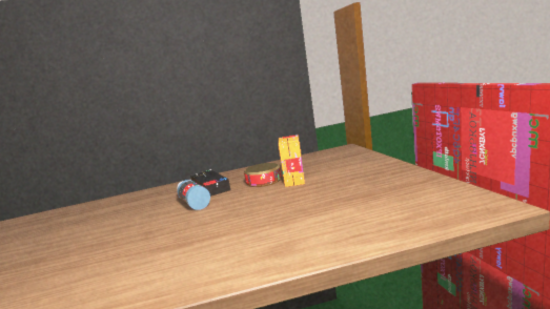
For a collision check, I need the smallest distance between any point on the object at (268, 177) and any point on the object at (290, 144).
0.9 cm

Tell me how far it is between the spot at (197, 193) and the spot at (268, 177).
17.3 cm

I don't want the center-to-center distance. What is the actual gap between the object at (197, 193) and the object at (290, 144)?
16.5 cm

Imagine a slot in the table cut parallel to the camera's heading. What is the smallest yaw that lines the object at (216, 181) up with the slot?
26 degrees

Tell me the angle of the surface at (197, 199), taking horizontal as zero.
90 degrees

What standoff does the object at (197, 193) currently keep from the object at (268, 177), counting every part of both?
10.9 cm

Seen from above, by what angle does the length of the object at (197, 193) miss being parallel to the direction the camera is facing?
27 degrees

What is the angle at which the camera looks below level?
13 degrees

